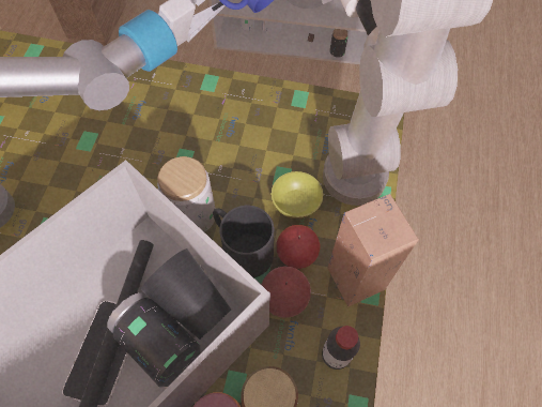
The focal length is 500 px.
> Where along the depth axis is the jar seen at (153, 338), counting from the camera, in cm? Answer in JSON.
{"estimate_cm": 68.9}
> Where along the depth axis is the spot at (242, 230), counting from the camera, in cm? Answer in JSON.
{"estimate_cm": 86.5}
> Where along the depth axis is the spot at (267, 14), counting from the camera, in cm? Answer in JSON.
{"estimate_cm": 203.7}
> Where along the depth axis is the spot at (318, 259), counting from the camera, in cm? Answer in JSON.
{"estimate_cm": 86.3}
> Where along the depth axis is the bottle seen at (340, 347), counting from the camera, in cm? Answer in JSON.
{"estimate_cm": 68.7}
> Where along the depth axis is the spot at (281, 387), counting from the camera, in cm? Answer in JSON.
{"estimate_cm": 73.1}
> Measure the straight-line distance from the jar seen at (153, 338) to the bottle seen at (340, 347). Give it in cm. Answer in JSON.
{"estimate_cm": 26.0}
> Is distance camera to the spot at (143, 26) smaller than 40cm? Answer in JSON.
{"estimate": false}
